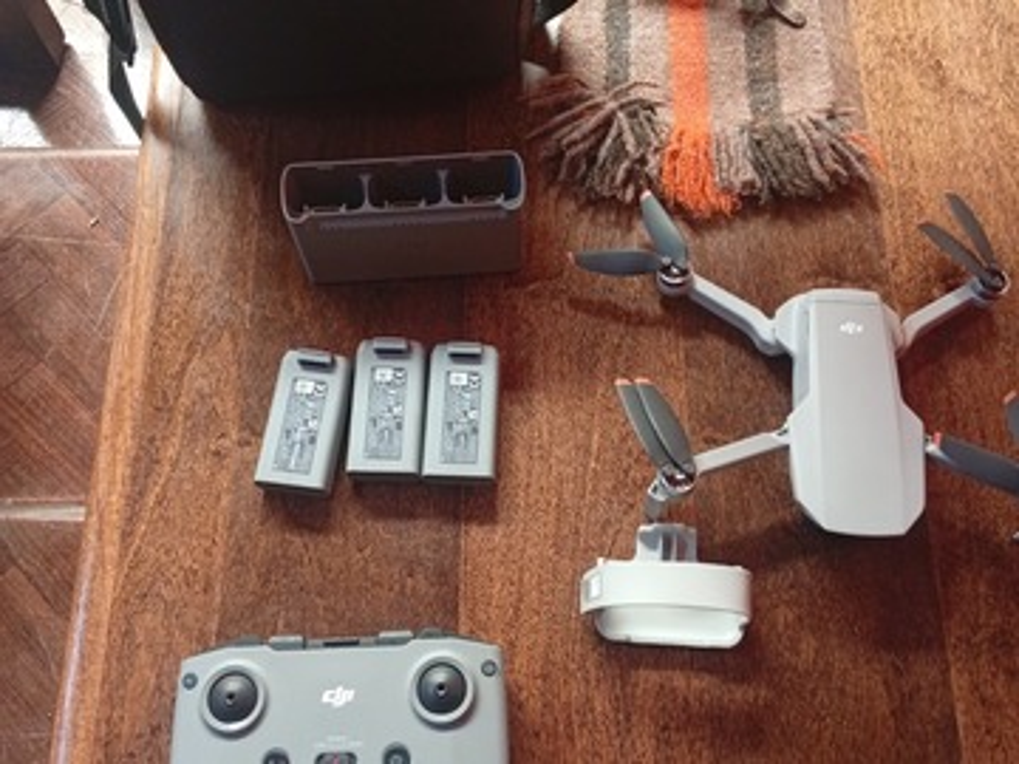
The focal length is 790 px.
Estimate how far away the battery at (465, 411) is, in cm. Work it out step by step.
Edge pixels: (463, 341), (457, 480)
Physical size ~ 7.9 cm
Size in the image = sqrt((463 - 457)**2 + (480 - 341)**2) = 139 px
Distance = focal length * physical size / size in the image = 790 * 7.9 / 139 = 44.9 cm
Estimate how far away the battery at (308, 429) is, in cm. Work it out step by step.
Edge pixels: (323, 350), (291, 489)
Physical size ~ 8.0 cm
Size in the image = sqrt((323 - 291)**2 + (489 - 350)**2) = 143 px
Distance = focal length * physical size / size in the image = 790 * 8.0 / 143 = 44.2 cm
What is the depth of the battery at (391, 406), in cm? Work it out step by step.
Edge pixels: (394, 336), (381, 475)
Physical size ~ 7.9 cm
Size in the image = sqrt((394 - 381)**2 + (475 - 336)**2) = 140 px
Distance = focal length * physical size / size in the image = 790 * 7.9 / 140 = 44.6 cm
